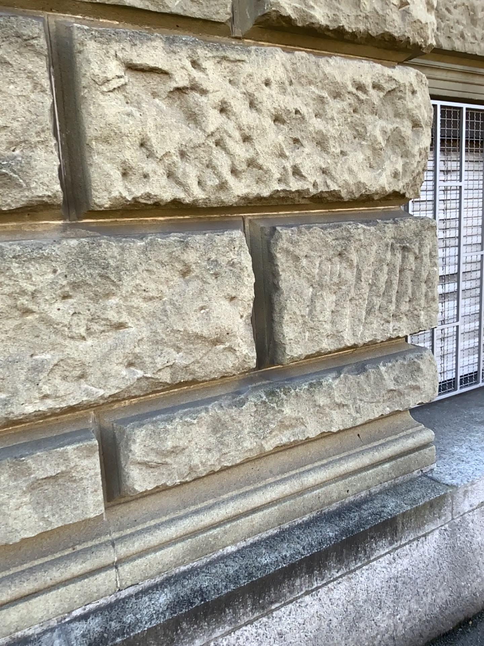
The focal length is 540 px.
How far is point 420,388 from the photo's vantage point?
6.58 ft

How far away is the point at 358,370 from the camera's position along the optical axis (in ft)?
6.09

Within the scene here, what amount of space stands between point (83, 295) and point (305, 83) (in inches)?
36.0

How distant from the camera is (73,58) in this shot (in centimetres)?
127

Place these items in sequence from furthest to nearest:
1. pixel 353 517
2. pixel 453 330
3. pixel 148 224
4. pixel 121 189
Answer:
pixel 453 330, pixel 353 517, pixel 148 224, pixel 121 189

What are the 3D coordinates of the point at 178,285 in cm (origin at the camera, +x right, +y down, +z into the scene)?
(-17, -8, 145)

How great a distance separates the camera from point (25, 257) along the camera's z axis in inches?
49.3

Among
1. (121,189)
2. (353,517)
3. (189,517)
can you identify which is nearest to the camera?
(121,189)

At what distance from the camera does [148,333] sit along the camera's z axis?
143cm

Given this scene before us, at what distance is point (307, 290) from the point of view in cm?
169

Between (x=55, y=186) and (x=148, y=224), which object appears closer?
(x=55, y=186)

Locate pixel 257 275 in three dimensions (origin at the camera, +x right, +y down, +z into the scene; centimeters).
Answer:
(5, -12, 161)

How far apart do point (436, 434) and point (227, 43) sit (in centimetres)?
185

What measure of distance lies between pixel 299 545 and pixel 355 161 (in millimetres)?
1232

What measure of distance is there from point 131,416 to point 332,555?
2.65 feet

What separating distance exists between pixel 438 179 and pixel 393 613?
214 cm

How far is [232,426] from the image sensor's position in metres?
1.59

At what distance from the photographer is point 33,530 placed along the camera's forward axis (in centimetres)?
132

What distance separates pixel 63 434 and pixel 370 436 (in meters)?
1.11

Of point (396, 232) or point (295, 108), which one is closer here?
point (295, 108)

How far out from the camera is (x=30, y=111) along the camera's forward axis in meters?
1.23

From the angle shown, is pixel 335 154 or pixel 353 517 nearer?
pixel 335 154

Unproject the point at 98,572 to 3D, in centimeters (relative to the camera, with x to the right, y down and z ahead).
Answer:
(-38, 69, 145)
